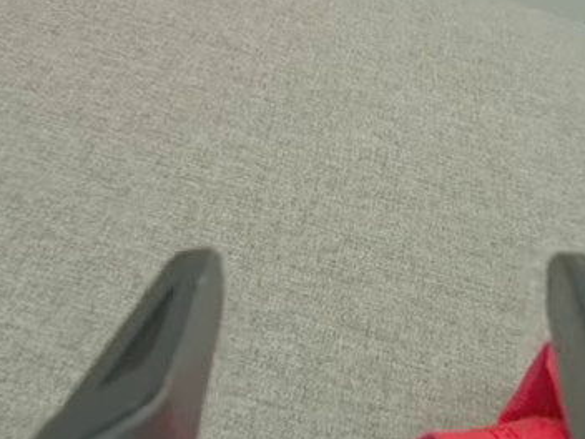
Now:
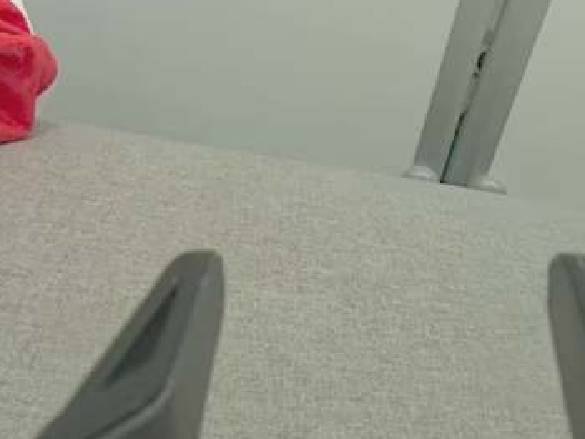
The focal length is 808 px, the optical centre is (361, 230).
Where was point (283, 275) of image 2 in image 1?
[499, 94]
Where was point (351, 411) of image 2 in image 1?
[574, 231]
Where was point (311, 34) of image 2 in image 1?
out of view
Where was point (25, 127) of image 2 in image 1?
out of view
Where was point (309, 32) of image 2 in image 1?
out of view
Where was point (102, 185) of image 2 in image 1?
out of view
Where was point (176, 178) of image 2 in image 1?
out of view
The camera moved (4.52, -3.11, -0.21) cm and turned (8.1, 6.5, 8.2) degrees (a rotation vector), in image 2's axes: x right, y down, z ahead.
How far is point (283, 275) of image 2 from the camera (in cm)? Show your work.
In image 1: (499, 94)
Lens distortion: small
With the camera's turn undone = (499, 94) rotated by (-8.1, -6.5, -8.2) degrees = (393, 199)
Disparity in x = 393 - 283 = 110 px
Pixels from centre = 393 - 361 = 32 px
Depth = (focal length · move right - pixels from centre · move ahead) / disparity = (808 · 4.52 - 32 · (-0.21)) / 110 = (3652.16 - (-6.72)) / 110 = 3658.88 / 110 = 33.3 cm
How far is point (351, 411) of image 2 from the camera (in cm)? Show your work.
In image 1: (574, 231)
Lens distortion: small
With the camera's turn undone = (574, 231) rotated by (-8.1, -6.5, -8.2) degrees = (486, 321)
Disparity in x = 486 - 351 = 135 px
Pixels from centre = 486 - 361 = 125 px
Depth = (focal length · move right - pixels from centre · move ahead) / disparity = (808 · 4.52 - 125 · (-0.21)) / 135 = (3652.16 - (-26.25)) / 135 = 3678.41 / 135 = 27.2 cm
